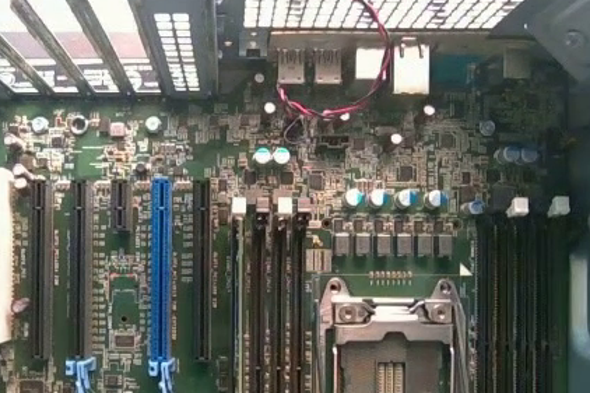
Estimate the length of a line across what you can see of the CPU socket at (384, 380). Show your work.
True size ≈ 7.7 cm
Opposite edges: (313, 380), (469, 380)
Apparent size = 469 - 313 = 156 px
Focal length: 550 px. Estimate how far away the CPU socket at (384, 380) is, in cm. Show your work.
Distance = focal length · true size / apparent size = 550 · 7.7 / 156 = 27.1 cm
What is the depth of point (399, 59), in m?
0.251
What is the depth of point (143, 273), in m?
0.281
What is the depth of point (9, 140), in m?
0.271
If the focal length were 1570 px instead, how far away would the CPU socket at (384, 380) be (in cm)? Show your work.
Distance = focal length · true size / apparent size = 1570 · 7.7 / 156 = 77.5 cm
